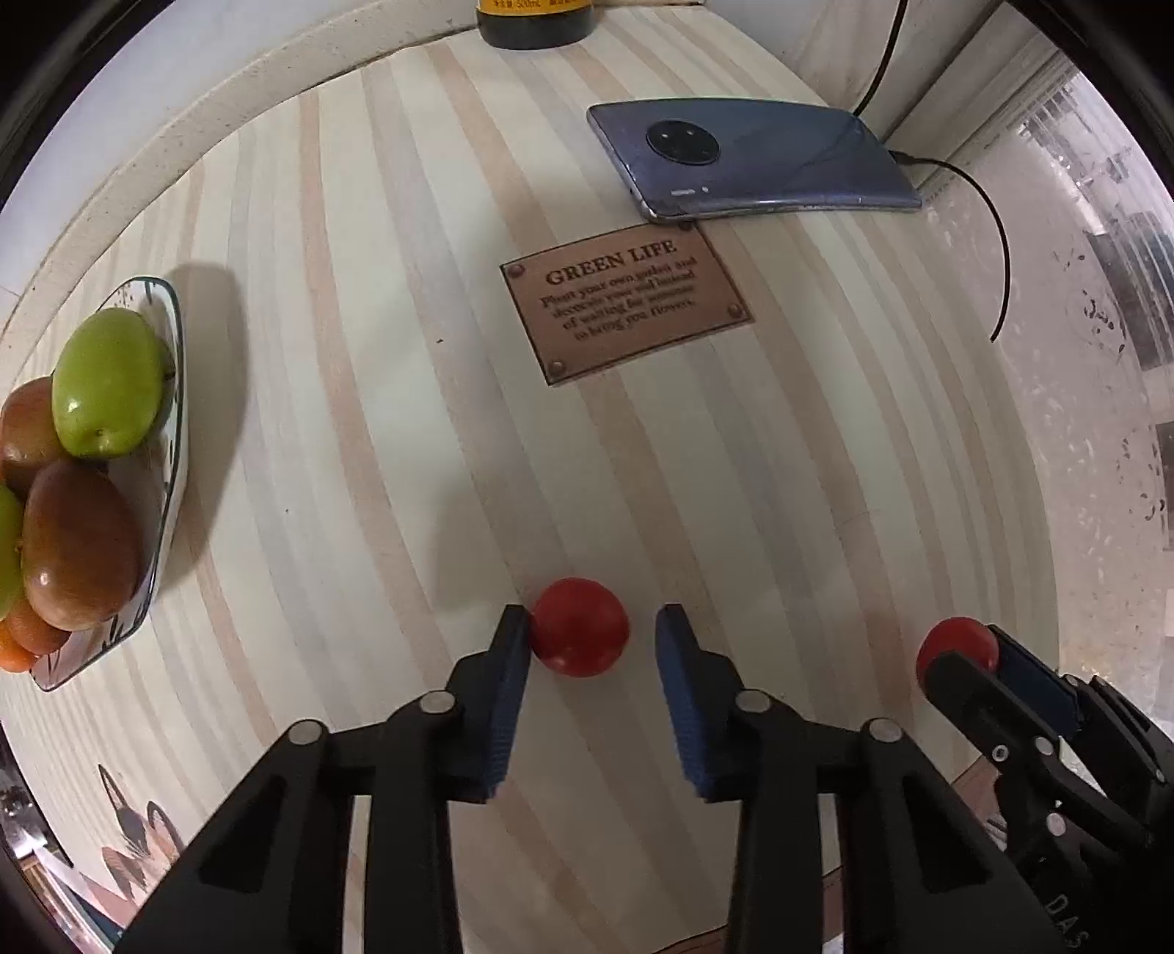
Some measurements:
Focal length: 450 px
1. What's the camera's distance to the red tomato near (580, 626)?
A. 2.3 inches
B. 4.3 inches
B
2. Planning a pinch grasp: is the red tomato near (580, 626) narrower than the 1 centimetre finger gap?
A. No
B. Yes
A
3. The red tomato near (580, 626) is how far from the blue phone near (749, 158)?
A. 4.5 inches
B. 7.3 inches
B
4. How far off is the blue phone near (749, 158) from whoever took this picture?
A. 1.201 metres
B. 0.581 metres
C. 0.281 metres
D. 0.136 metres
D
